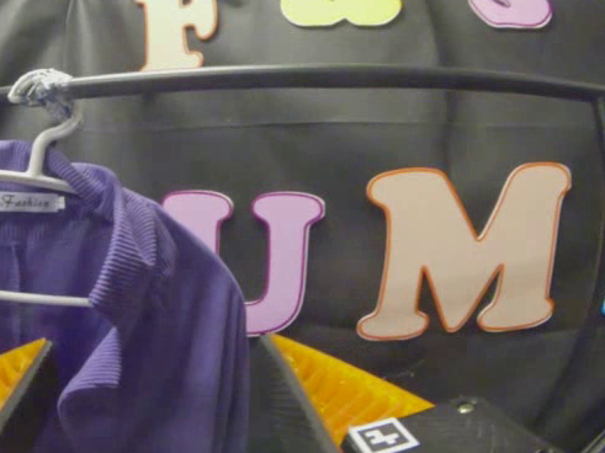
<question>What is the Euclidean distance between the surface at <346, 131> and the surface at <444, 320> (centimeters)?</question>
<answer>38.3 cm</answer>
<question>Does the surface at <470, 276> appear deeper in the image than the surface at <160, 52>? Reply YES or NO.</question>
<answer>NO</answer>
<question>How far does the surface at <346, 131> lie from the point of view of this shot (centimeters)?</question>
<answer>63.9 cm</answer>
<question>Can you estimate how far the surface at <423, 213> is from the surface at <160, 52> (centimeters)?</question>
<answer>64.9 cm</answer>
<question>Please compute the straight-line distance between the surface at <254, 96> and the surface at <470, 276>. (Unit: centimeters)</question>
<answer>51.4 cm</answer>
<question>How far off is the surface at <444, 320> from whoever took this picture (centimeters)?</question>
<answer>60.0 cm</answer>
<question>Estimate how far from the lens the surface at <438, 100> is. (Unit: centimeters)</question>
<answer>61.1 cm</answer>
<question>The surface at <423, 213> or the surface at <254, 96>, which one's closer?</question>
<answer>The surface at <423, 213></answer>
